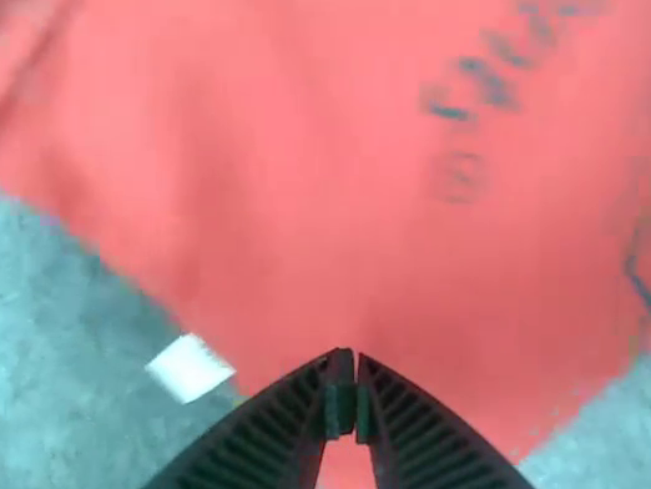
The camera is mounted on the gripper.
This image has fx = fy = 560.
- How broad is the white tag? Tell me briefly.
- 0.018 meters or so.
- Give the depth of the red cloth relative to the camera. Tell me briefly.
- Somewhere near 0.145 meters.
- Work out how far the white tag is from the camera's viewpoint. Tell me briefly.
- I'd say 0.165 meters.
